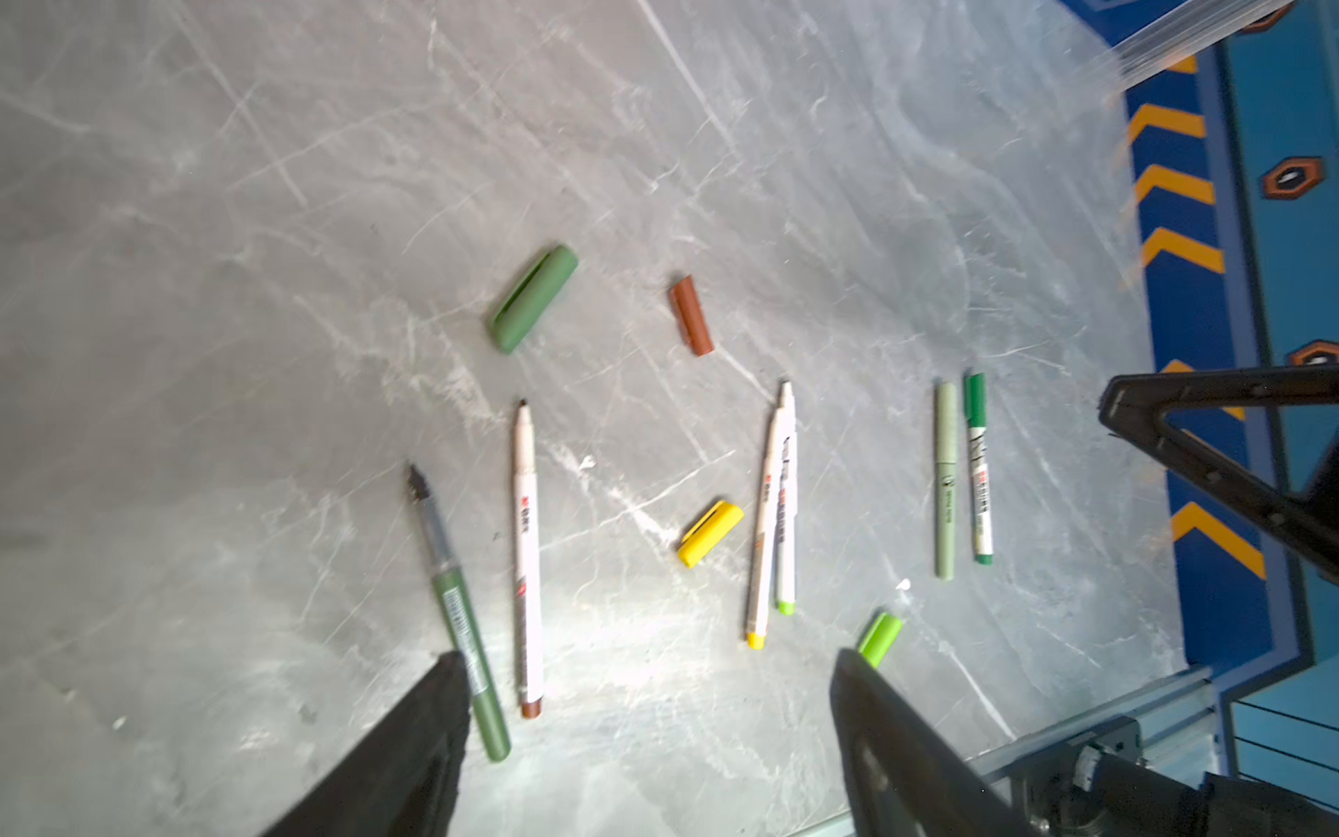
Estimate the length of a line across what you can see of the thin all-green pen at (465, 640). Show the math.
Real size ≈ 12.1 cm
Edge pixels: (417, 468), (499, 761)
Size in pixels = √((499 - 417)² + (761 - 468)²) = 304 px
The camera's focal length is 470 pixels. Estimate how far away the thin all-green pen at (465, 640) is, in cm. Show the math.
Depth = focal length · real size / size in pixels = 470 · 12.1 / 304 = 18.7 cm
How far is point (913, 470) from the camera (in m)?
0.347
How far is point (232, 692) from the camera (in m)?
0.170
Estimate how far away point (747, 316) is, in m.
0.291
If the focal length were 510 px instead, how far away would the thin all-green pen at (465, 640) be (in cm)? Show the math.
Depth = focal length · real size / size in pixels = 510 · 12.1 / 304 = 20.3 cm
